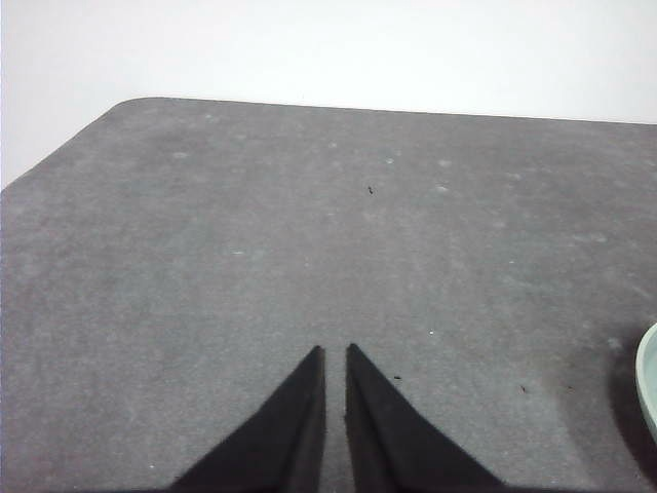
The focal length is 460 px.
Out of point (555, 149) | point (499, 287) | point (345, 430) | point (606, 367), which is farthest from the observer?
point (555, 149)

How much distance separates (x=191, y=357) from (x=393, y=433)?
0.734 ft

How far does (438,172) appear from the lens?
20.84 inches

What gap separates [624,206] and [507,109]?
29.6 cm

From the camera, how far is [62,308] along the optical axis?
1.012 ft

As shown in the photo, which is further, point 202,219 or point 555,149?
point 555,149

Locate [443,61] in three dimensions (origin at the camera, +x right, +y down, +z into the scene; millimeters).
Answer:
(156, -270, 680)

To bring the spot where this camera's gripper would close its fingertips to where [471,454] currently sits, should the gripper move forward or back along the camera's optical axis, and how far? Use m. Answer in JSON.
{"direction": "forward", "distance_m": 0.111}

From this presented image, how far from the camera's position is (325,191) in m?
0.474

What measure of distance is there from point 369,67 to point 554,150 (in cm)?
28.3

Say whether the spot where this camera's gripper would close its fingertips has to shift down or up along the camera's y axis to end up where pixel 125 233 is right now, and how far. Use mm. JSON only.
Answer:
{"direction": "up", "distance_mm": 41}

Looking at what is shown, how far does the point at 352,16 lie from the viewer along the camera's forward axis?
2.122 feet

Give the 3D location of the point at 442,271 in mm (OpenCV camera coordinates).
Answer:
(84, 19, 366)

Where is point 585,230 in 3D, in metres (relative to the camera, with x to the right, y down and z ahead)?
(0.230, -0.015, 0.433)

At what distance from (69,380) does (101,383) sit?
18 mm

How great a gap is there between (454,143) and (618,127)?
0.289 m

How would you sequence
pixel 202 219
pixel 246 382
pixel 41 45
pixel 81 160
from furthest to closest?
pixel 41 45, pixel 81 160, pixel 202 219, pixel 246 382

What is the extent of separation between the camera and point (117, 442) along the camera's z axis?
0.230 metres

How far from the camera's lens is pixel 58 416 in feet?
0.789

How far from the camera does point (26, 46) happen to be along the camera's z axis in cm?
65.6

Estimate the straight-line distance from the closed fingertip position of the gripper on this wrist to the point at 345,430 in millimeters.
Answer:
135

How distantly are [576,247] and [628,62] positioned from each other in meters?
0.445

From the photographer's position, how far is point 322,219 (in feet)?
1.399

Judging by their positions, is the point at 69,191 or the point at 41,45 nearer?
the point at 69,191

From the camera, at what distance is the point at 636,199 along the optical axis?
495 mm

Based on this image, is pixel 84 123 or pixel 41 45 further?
pixel 84 123

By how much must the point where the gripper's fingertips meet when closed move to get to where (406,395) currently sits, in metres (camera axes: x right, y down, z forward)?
(0.038, 0.054, 0.139)
